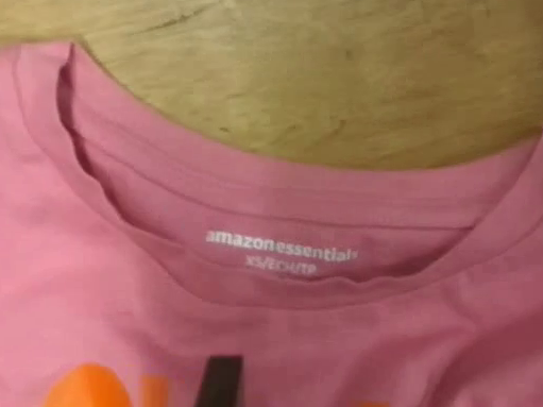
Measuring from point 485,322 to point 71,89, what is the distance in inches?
5.57

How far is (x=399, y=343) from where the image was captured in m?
0.241

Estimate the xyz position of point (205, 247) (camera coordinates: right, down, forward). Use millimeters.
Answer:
(-20, 13, 236)

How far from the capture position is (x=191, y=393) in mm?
244

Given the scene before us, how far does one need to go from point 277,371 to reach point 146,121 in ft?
0.282

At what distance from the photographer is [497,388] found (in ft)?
0.759

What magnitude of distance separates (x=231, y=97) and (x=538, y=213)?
97 mm

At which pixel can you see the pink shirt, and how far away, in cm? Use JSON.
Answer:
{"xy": [304, 337], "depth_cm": 24.0}

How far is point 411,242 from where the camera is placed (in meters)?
0.234

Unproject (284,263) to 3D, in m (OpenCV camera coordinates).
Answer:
(0.004, 0.018, 0.237)

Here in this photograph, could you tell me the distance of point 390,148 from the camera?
23.4 centimetres

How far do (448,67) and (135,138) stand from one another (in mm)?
94

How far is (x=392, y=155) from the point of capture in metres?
0.235

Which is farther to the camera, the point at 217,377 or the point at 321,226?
the point at 321,226

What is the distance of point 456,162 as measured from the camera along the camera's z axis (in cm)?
23.5

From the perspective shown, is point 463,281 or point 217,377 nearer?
point 217,377

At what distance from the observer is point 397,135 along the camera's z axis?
23.4cm

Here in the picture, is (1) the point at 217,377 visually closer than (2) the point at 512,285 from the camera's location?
Yes
